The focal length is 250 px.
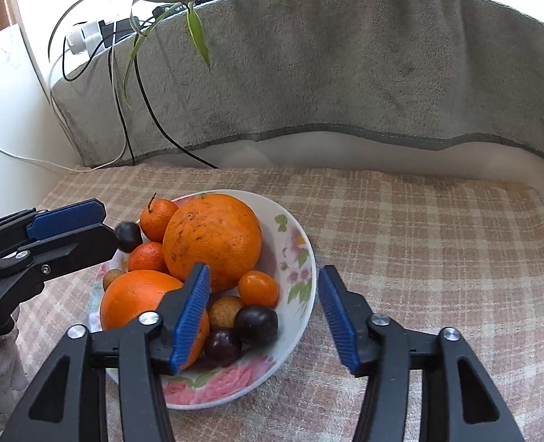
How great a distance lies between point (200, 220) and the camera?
0.507 ft

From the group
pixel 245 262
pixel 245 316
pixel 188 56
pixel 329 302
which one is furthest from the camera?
pixel 188 56

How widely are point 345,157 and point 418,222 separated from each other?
4.28 inches

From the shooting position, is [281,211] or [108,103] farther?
[108,103]

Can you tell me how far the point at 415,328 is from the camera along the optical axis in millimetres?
141

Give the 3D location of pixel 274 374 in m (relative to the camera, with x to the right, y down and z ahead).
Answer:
(0.003, 0.098, 0.141)

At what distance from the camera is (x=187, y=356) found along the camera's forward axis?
0.078 metres

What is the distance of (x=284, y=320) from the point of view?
0.467ft

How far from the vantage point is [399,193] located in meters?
0.225

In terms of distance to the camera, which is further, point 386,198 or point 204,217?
point 386,198

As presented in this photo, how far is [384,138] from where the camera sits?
19.9cm

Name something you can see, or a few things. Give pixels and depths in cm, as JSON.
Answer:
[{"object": "flowered plate", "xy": [292, 340], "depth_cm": 12.5}, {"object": "dark plum", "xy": [127, 233], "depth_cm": 19.1}, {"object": "kumquat", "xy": [257, 288], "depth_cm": 14.8}]

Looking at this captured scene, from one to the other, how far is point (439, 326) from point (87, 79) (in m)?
0.519

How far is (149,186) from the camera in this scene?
31.8 centimetres

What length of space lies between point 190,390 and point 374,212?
200mm

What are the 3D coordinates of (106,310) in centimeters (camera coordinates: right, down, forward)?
(-9.9, 5.7, 12.4)

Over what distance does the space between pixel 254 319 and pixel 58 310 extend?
0.241 m

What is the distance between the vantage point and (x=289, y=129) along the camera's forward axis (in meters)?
0.267
